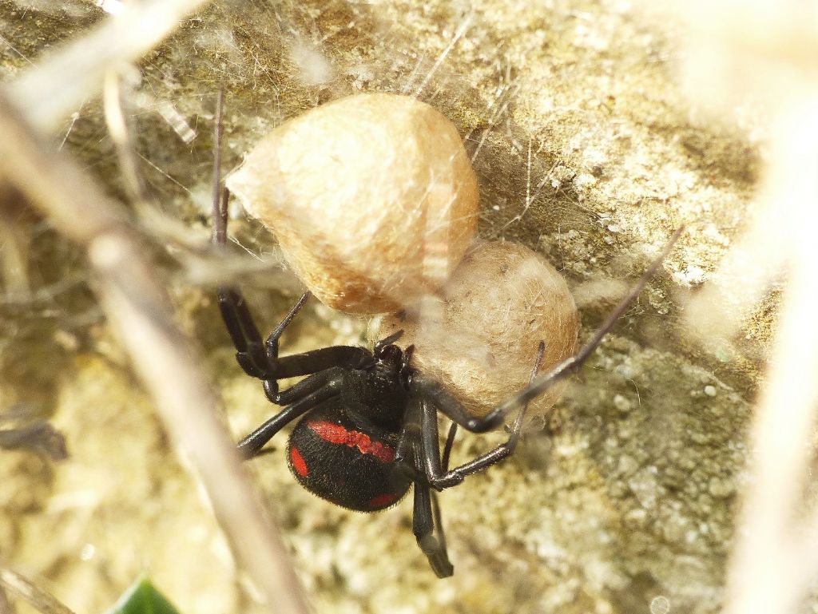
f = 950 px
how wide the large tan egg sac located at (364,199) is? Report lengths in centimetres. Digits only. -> 1.3
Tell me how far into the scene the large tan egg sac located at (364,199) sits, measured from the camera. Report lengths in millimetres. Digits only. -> 54
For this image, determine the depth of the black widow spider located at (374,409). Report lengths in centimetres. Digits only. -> 6.8
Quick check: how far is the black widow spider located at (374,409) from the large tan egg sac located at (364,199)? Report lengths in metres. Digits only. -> 0.020
